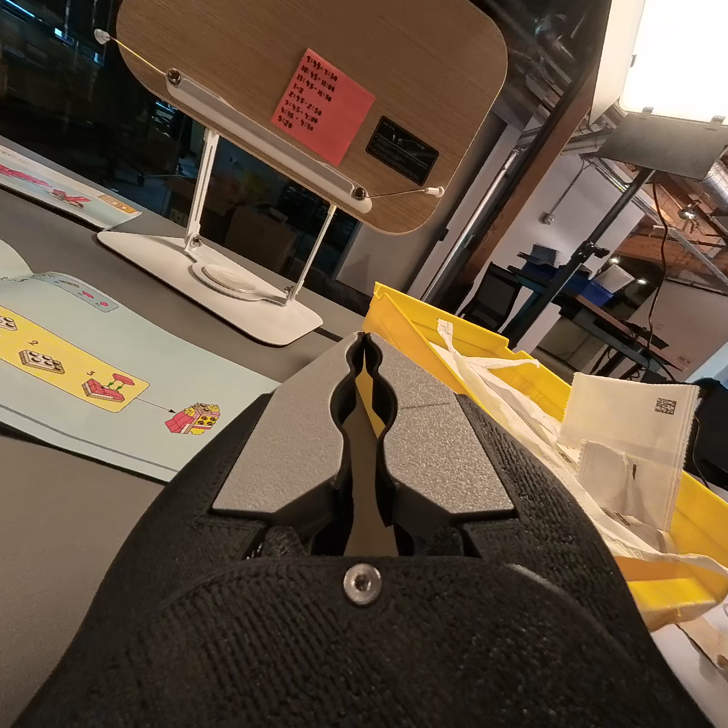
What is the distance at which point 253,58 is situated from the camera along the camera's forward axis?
30.7cm

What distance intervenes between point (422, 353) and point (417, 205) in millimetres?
196

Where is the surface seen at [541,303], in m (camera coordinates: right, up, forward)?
(0.378, 0.127, 0.673)

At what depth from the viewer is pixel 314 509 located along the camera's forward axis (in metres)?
0.069

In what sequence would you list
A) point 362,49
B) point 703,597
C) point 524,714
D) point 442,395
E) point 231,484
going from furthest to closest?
point 362,49 > point 703,597 > point 442,395 > point 231,484 > point 524,714

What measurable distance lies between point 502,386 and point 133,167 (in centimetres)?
427.9

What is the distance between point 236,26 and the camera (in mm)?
302

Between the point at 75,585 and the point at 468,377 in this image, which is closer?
the point at 75,585

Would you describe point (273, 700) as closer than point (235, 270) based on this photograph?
Yes

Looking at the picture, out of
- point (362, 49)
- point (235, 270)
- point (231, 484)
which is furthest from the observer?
point (235, 270)

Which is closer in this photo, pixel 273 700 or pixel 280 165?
pixel 273 700

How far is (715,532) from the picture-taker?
0.222m

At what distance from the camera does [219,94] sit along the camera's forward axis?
30.9cm

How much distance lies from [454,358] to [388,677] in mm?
258

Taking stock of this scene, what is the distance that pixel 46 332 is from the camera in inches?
7.26

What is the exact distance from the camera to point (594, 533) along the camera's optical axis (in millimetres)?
60

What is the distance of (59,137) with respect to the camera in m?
2.753

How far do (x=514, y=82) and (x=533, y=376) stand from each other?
13.868ft

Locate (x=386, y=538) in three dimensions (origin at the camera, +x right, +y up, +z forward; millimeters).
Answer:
(14, -108, 197)

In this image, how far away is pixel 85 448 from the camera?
15.0 cm

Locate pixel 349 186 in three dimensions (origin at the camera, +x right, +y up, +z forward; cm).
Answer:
(-1.5, 17.6, 31.5)

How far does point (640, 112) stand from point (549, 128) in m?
2.473

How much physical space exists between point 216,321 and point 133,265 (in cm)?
10.5
